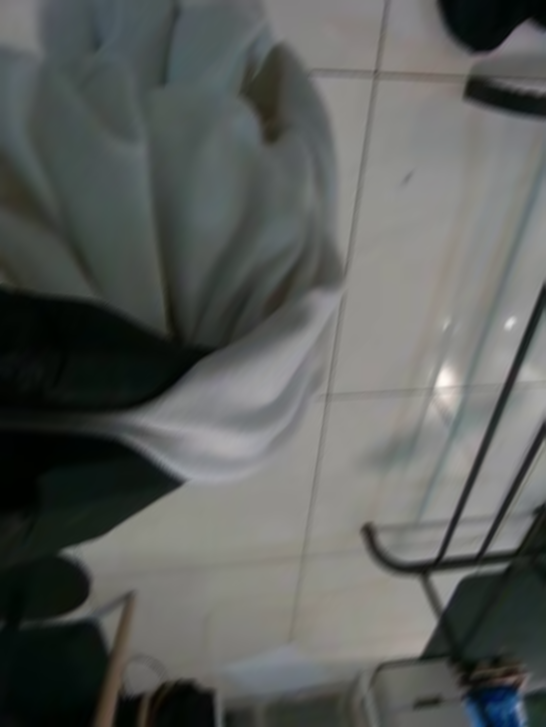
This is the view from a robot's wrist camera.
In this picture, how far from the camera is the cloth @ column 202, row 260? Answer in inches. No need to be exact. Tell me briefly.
4 in or so.

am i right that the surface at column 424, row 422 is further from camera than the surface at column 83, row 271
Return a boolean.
true

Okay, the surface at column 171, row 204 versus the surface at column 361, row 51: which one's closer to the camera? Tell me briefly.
The surface at column 171, row 204, I think.

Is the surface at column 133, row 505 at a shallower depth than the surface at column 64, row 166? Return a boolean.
true

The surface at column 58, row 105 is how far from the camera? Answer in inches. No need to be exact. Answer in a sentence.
It's roughly 4 in from the lens.

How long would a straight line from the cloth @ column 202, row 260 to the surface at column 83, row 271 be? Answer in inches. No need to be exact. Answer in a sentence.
That's roughly 1 in.

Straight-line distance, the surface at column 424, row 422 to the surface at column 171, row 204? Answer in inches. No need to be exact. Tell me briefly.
Best guess: 41 in.

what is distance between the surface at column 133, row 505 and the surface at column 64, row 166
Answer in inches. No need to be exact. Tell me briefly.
Best guess: 3 in.

